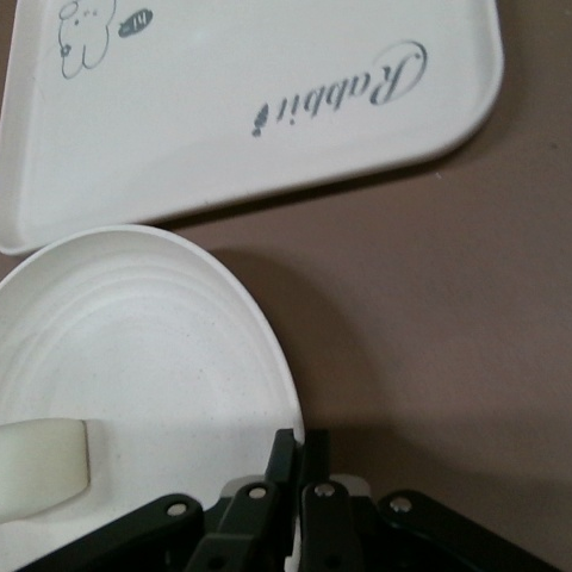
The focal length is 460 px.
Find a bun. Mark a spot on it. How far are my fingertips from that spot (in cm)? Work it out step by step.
Where the fingertips would meet: at (302, 455), depth ≈ 16.4 cm
Bun: at (14, 466), depth ≈ 17.9 cm
Forward = object depth - fingertip depth = 17.9 - 16.4 = 1.5 cm
Right of the fingertips ≈ -11.4 cm
Down from the fingertips ≈ 1.0 cm
Distance = sqrt(forward^2 + right^2 + down^2) = sqrt(1.5^2 + (-11.4)^2 + 1.0^2) = 11.5 cm
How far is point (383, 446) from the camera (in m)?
0.17
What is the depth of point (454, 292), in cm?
17.3
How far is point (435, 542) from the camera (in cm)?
9.6
